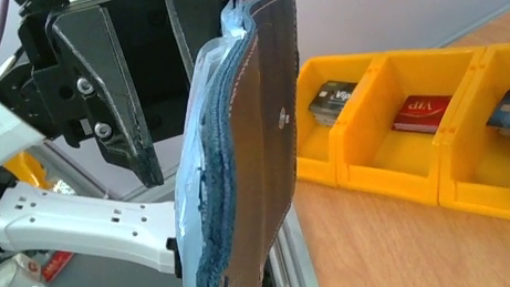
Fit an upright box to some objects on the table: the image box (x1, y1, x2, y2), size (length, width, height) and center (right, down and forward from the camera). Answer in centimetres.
- yellow plastic bin: [334, 48, 485, 205], [17.4, 11.4, 7.7], [18.1, -1.6, 52.7] cm

